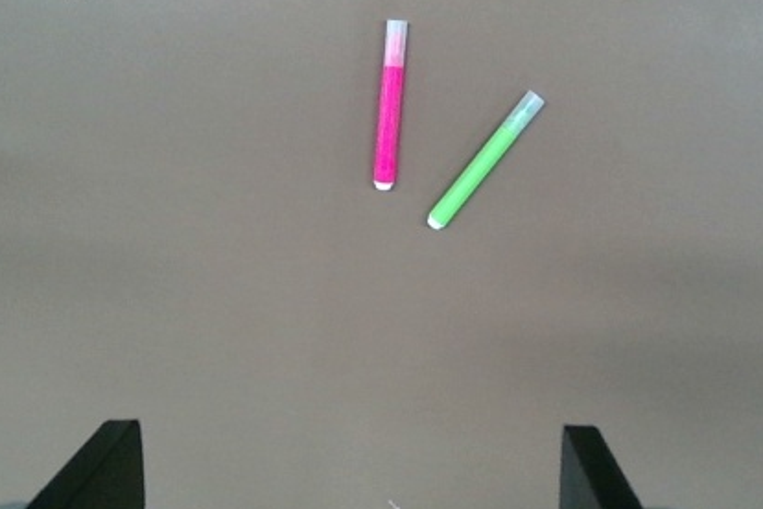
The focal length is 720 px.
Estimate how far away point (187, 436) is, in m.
0.62
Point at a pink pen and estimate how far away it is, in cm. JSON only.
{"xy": [395, 28], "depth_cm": 55.0}
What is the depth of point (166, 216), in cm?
58.9
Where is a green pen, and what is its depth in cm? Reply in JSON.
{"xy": [509, 130], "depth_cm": 55.8}
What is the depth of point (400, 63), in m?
0.55
